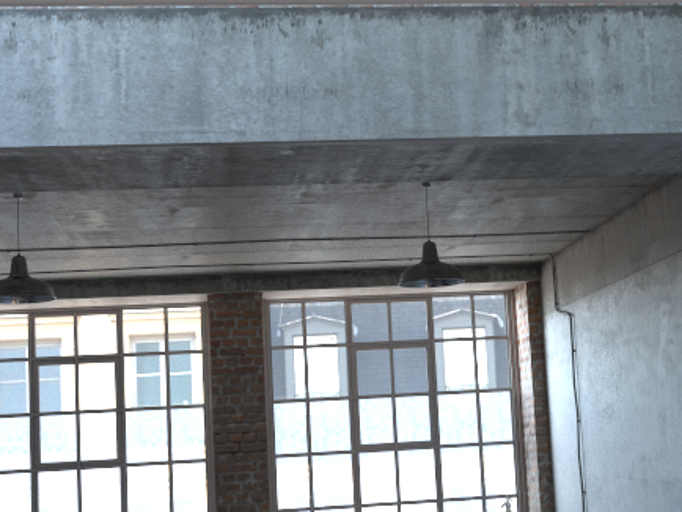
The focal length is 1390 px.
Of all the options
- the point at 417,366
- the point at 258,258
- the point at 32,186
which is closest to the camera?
the point at 32,186

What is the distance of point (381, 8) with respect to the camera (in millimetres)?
6882

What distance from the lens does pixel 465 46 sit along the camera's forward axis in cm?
689

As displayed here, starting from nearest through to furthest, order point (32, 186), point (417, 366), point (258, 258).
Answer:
1. point (32, 186)
2. point (258, 258)
3. point (417, 366)

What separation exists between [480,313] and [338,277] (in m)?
1.93

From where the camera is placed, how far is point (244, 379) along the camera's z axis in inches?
586

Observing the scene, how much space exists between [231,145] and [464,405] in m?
9.47

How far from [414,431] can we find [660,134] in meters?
9.19

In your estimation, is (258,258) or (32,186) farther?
(258,258)

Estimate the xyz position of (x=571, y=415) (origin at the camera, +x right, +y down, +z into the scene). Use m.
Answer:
(2.34, 1.62, 14.01)

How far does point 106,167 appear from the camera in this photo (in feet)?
23.5

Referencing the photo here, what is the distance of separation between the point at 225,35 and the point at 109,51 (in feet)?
1.81

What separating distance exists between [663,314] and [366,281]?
4.79m

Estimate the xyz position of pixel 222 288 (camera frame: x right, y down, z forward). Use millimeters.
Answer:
(-1243, 343, 14921)

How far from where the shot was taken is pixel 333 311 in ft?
52.0

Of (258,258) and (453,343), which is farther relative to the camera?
(453,343)

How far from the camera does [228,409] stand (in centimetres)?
1483

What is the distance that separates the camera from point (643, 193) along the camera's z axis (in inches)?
443

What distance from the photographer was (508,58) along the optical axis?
22.6ft

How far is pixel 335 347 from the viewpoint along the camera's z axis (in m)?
15.8

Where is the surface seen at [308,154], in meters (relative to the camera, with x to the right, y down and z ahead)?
(-0.16, -0.51, 7.07)

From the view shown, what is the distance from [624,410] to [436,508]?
411 cm
